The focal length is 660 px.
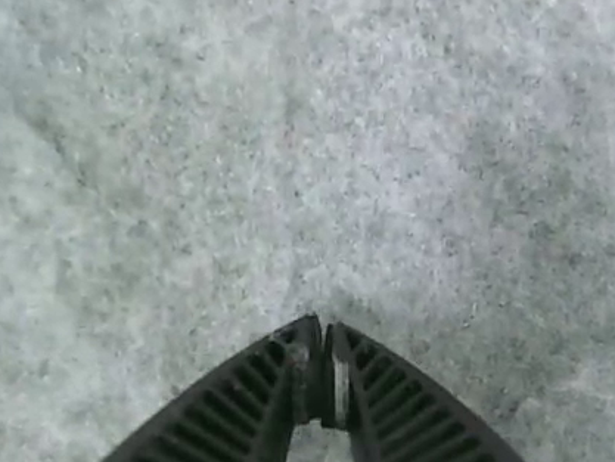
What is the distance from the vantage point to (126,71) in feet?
0.474

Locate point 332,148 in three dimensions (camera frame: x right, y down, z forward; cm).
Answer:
(0.6, -1.9, 15.2)

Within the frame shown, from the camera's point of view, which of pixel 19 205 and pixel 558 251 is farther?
pixel 558 251

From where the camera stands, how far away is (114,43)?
14.5 cm

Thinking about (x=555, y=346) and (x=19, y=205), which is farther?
(x=555, y=346)

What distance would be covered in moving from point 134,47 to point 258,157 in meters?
0.034

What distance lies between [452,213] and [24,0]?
10.2 cm

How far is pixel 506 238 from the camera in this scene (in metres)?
0.159

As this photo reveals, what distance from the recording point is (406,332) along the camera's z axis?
0.493 ft

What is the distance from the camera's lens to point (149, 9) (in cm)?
14.7

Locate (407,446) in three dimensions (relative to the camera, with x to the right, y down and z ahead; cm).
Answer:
(1.4, 3.1, 9.5)

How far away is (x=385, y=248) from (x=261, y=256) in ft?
0.094

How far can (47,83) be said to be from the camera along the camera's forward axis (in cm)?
14.1

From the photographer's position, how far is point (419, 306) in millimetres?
152

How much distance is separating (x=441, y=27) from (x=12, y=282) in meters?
0.111

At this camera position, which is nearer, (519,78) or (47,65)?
(47,65)

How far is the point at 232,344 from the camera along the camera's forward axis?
0.464ft

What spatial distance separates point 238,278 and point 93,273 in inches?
1.12

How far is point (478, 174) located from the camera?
16.0 centimetres

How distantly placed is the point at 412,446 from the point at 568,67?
0.117 meters

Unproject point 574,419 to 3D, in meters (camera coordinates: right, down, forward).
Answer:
(0.064, 0.045, 0.155)
